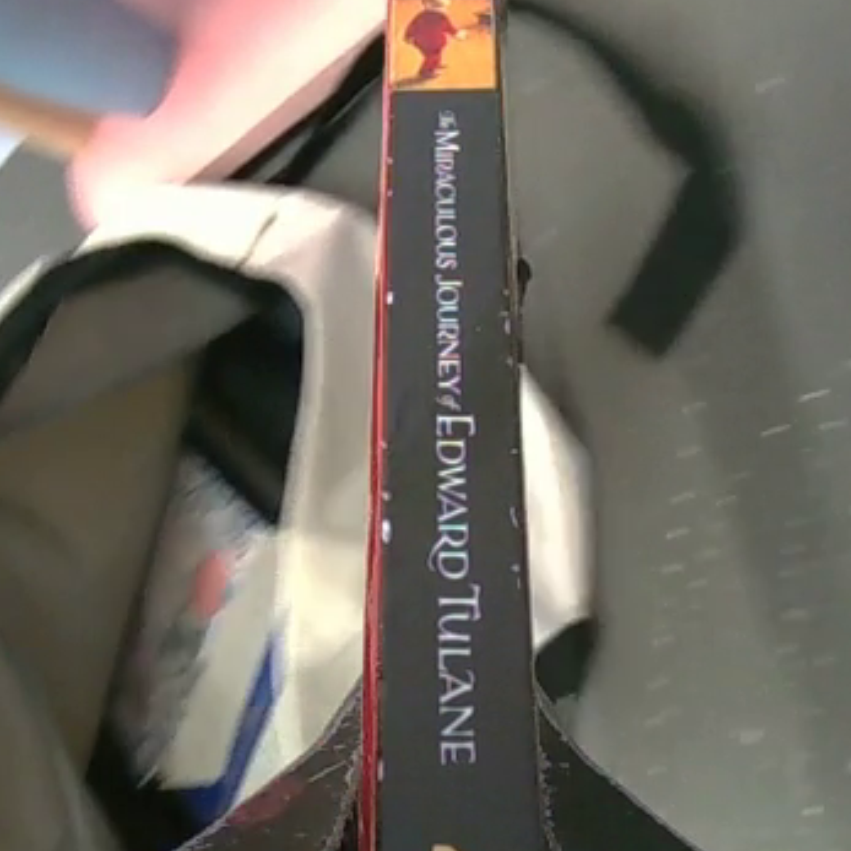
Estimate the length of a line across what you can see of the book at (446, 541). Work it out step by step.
True size ≈ 1.5 cm
Edge pixels: (371, 542), (525, 540)
Size in the image = √((525 - 371)² + (542 - 540)²) = 154 px
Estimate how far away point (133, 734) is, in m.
0.449
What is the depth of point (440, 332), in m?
0.104
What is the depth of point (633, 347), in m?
0.337
